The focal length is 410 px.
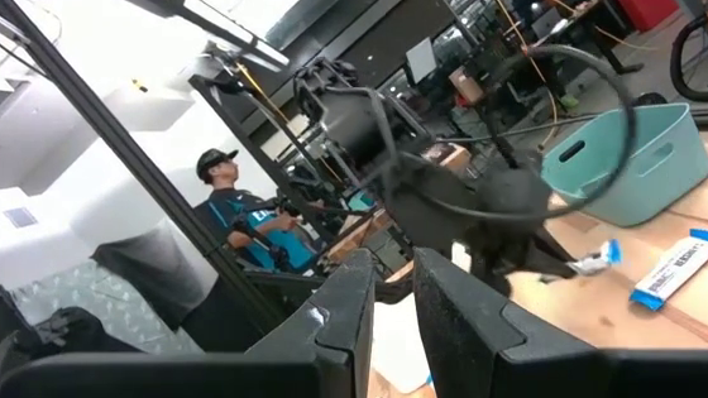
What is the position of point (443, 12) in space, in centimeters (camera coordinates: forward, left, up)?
(461.2, -100.7, 210.9)

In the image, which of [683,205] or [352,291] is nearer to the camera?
[352,291]

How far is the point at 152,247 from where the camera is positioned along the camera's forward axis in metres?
3.528

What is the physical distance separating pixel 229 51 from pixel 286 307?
3.832m

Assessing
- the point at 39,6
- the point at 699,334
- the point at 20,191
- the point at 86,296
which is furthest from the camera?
the point at 20,191

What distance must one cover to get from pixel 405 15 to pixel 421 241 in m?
4.900

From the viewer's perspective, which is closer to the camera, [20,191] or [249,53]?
[20,191]

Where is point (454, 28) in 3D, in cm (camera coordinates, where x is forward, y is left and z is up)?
(458.2, -112.8, 191.2)

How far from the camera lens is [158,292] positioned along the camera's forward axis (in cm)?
353.5

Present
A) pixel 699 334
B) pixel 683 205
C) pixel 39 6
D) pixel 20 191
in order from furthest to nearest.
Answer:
1. pixel 20 191
2. pixel 39 6
3. pixel 683 205
4. pixel 699 334

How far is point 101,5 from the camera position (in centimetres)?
298.4

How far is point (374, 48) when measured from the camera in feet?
15.756

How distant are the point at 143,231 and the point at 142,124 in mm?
963

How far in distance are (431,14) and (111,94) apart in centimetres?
335.7

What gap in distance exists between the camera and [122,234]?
3543 mm

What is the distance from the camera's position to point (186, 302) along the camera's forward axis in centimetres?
350.1

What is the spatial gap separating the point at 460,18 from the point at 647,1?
1723 millimetres

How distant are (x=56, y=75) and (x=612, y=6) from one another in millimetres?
4629

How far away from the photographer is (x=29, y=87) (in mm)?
3063

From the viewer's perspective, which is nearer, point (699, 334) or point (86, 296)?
point (699, 334)

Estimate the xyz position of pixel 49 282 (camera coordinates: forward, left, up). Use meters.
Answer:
(3.131, 2.295, -0.631)

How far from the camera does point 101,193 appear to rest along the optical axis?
11.600ft

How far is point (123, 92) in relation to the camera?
11.096 ft
